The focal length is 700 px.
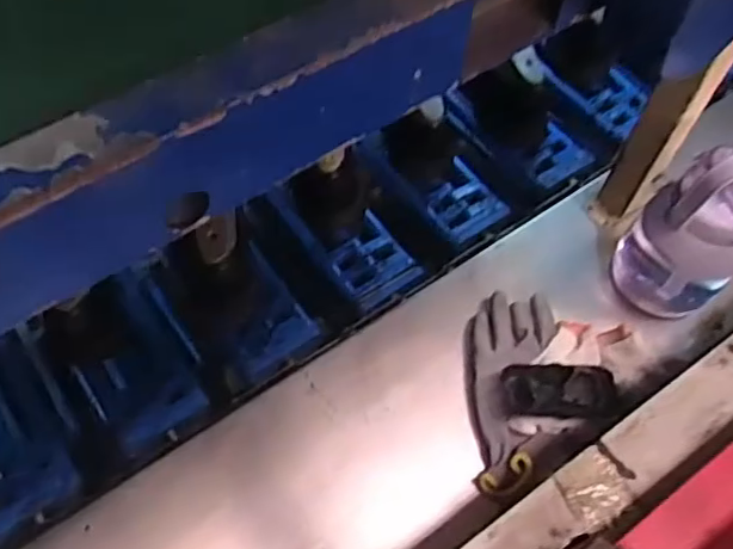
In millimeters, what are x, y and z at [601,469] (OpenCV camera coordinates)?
(175, 146, 521)

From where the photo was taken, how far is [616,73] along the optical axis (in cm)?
97.1

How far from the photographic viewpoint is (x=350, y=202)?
82.8 centimetres

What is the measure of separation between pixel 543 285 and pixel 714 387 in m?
0.285

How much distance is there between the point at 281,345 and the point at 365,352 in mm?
102

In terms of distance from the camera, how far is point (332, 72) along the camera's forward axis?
1.216 feet

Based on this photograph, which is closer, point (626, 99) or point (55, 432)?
point (55, 432)

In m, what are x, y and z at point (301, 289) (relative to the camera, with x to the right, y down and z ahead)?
(-0.097, 0.022, 1.042)

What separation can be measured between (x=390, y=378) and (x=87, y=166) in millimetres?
438

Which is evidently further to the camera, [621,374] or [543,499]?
[621,374]

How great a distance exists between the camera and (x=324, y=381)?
28.12 inches

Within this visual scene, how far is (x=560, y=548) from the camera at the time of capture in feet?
1.616

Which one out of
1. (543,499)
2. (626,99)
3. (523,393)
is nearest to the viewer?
(543,499)

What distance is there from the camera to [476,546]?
48.8 cm

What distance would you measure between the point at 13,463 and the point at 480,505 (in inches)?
17.97

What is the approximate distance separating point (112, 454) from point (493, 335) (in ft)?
1.333

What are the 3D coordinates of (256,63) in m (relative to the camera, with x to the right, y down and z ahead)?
(-0.055, -0.106, 0.351)

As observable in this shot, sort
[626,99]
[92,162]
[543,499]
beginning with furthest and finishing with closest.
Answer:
[626,99]
[543,499]
[92,162]

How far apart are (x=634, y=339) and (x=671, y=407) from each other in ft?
0.570

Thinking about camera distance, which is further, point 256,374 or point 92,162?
point 256,374

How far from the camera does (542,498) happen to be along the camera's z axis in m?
0.509

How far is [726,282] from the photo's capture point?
73.8 cm

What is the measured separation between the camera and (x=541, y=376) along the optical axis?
26.66 inches
